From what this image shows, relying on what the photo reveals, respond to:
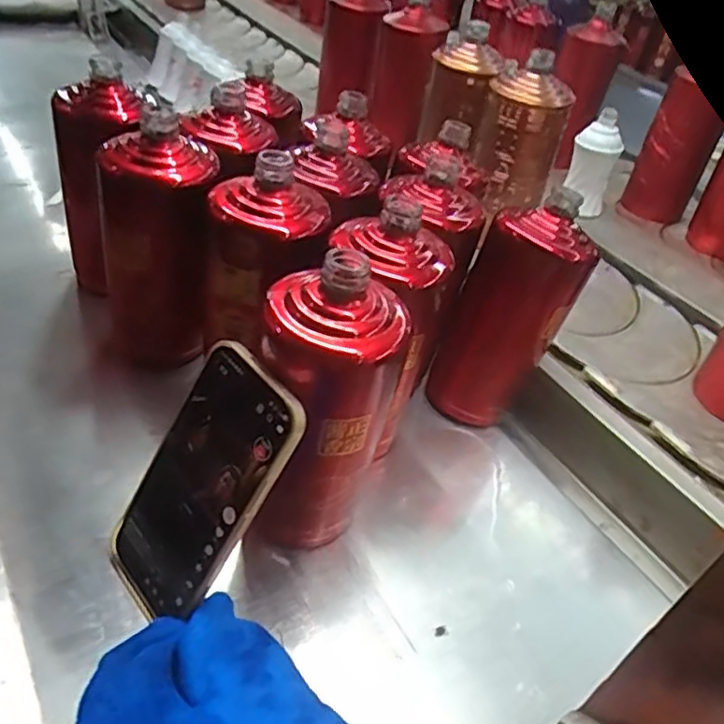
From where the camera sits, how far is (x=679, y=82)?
722 mm

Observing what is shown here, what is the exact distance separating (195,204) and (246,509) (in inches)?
8.89

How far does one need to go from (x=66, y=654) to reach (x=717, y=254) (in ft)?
2.488

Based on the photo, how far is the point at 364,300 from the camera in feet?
1.112

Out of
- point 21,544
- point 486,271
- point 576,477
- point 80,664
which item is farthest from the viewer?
point 576,477

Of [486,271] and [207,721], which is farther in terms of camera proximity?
[486,271]

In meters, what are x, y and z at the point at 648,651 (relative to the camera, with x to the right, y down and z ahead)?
(0.109, 0.110, 0.244)

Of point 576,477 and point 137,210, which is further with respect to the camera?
point 576,477

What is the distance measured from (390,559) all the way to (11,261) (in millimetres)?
1242

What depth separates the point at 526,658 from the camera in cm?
39.4

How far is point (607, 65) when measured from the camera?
0.806m

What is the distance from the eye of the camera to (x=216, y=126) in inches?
20.08

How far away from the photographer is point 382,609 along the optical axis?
404 mm

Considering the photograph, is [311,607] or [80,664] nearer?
[80,664]

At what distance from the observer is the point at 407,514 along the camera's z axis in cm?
46.9

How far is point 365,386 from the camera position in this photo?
34.4 cm

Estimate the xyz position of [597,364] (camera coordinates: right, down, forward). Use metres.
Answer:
(0.214, 0.002, 0.583)

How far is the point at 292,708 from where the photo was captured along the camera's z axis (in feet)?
1.050

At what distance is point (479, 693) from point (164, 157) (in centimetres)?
40.5

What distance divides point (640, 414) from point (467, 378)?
0.151m

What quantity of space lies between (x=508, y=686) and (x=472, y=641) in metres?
0.032

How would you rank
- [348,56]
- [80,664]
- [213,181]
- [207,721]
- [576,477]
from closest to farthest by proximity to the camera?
[207,721], [80,664], [213,181], [576,477], [348,56]

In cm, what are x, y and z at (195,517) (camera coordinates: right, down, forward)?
(-9.3, 8.7, 36.0)
